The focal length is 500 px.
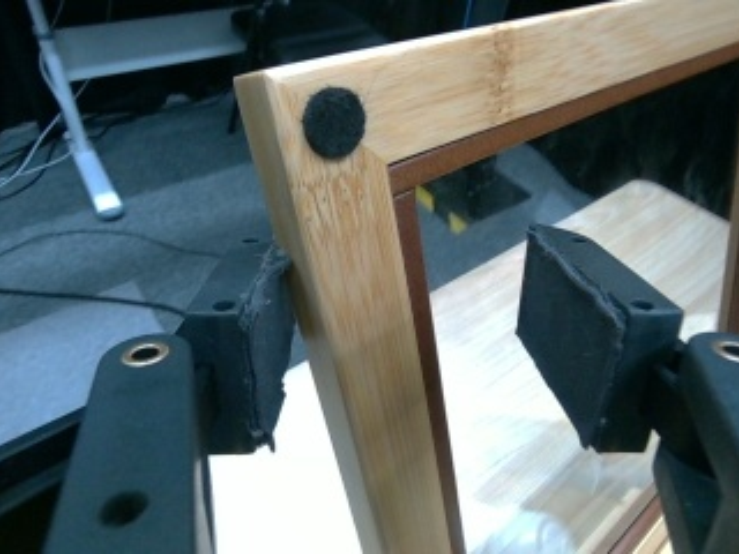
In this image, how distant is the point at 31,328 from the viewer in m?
1.15

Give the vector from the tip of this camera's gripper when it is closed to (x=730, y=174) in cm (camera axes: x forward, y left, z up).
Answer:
(8.2, -13.1, 4.2)

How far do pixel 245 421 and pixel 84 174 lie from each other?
1.73 m

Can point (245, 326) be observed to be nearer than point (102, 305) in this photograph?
Yes

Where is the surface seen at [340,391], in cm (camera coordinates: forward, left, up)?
(8.6, 0.5, -2.0)

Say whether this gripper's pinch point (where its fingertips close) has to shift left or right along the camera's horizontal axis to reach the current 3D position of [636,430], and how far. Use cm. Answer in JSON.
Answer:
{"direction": "right", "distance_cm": 3.2}

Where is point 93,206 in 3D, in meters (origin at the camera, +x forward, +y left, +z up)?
(1.479, 0.813, 0.208)

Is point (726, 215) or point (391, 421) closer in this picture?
point (391, 421)

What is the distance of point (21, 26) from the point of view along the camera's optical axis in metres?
1.51

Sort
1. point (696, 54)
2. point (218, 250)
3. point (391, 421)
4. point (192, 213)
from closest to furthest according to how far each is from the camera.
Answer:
1. point (391, 421)
2. point (696, 54)
3. point (218, 250)
4. point (192, 213)

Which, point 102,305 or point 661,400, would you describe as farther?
point 102,305

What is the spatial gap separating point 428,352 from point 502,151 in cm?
4.5

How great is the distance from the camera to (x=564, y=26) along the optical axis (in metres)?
0.10

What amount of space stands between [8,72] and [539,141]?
1994 millimetres

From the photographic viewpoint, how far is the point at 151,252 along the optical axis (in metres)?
1.37

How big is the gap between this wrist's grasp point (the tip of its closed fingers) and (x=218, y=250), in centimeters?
136.0

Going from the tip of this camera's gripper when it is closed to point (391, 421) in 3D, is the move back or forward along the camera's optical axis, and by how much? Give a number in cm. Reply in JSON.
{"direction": "back", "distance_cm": 2.0}

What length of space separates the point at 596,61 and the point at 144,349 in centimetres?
11.3

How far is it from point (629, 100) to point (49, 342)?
1.29 metres

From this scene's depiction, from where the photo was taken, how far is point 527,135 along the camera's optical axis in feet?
0.35

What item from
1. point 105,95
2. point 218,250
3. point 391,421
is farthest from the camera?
point 105,95

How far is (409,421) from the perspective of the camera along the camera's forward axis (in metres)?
0.10

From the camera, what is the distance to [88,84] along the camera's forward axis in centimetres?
172.5

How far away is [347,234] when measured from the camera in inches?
3.13

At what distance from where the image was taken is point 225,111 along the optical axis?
6.391ft

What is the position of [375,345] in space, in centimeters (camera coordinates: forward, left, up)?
(8.7, -0.1, -1.2)
